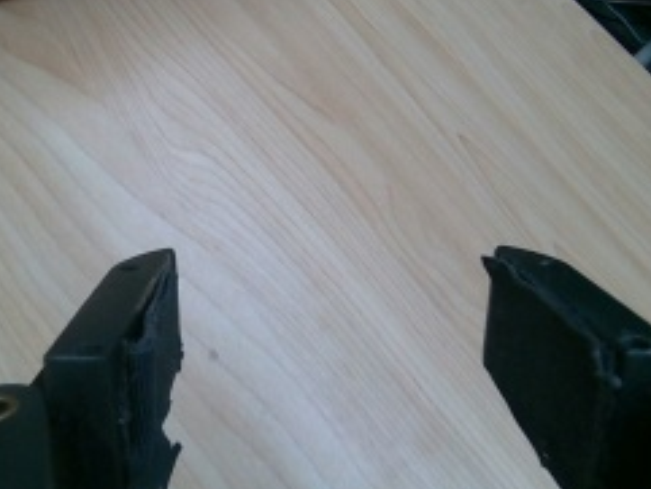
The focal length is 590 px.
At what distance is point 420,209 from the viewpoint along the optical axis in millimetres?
291

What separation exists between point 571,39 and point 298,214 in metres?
0.260

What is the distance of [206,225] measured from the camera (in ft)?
0.811

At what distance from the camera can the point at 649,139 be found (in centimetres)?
38.4

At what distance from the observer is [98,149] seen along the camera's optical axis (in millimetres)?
246

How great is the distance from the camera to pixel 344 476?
218 millimetres

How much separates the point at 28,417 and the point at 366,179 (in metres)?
0.239

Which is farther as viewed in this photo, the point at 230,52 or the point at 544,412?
the point at 230,52

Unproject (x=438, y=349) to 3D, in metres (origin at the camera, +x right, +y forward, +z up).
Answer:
(0.049, 0.258, -0.046)

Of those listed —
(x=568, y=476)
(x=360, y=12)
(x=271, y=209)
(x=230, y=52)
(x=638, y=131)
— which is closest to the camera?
(x=568, y=476)

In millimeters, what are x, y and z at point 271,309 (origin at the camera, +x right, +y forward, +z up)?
(-22, 240, -27)

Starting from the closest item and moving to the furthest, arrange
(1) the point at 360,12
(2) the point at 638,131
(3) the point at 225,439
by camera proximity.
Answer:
(3) the point at 225,439 → (1) the point at 360,12 → (2) the point at 638,131

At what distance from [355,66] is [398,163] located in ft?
0.212

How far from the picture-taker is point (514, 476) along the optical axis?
0.794 ft

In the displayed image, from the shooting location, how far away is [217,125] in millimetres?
274

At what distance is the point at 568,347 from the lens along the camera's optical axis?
7.8 centimetres

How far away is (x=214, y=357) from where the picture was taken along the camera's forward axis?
0.222 meters

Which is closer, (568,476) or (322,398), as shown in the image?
(568,476)

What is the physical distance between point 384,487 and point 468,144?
18.7 cm

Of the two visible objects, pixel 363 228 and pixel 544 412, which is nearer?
pixel 544 412

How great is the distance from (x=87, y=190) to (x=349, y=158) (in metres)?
0.125

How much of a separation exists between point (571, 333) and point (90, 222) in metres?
0.199

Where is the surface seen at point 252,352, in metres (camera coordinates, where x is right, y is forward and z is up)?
(-0.029, 0.229, -0.042)
